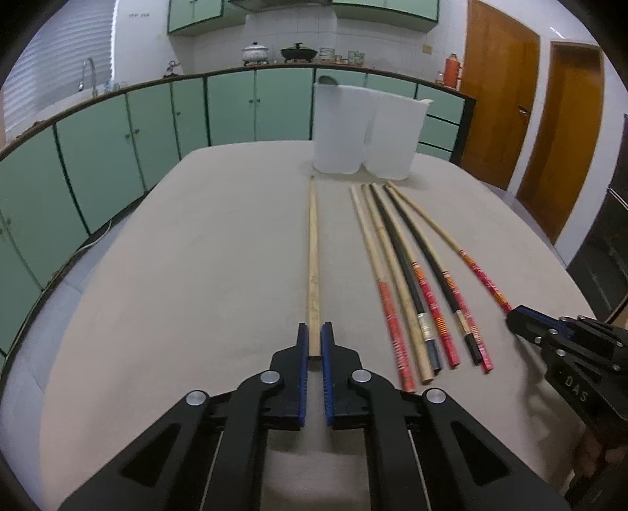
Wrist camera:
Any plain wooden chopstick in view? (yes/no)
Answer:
yes
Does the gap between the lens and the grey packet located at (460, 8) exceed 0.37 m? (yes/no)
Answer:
no grey packet visible
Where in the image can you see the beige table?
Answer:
(196, 256)
